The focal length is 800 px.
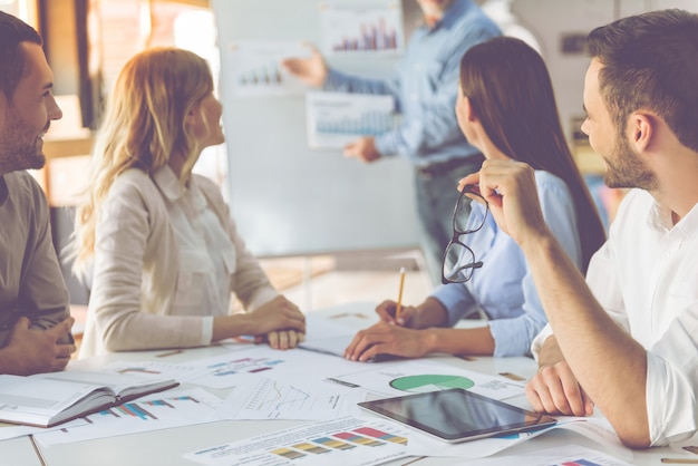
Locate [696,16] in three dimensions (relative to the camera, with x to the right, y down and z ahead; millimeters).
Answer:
(530, -331, 1224)

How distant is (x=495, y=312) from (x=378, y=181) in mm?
1819

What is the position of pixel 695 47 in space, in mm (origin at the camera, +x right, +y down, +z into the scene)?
(507, -272, 1173)

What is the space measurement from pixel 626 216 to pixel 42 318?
48.1 inches

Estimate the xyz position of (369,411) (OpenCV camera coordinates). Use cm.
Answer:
(3, 27, 121)

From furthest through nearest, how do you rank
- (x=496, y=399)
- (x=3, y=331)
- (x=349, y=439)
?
(x=3, y=331), (x=496, y=399), (x=349, y=439)

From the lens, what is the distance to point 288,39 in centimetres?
354

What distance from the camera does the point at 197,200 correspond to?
2.18 m

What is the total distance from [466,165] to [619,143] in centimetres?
215

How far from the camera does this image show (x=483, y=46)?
194 cm

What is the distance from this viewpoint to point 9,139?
1662 mm

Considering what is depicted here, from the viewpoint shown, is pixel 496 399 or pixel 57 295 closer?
pixel 496 399

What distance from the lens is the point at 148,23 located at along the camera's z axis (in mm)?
4609

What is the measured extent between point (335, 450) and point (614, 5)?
3.15 metres

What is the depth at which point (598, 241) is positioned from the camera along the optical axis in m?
1.86

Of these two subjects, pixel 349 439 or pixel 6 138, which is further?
pixel 6 138

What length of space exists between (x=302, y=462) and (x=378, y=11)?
291cm

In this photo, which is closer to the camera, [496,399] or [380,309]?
[496,399]

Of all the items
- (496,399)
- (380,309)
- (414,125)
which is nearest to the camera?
(496,399)

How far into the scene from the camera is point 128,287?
73.4 inches

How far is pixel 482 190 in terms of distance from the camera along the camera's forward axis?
126 centimetres

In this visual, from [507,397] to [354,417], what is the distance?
0.27m

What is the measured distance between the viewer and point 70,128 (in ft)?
14.6
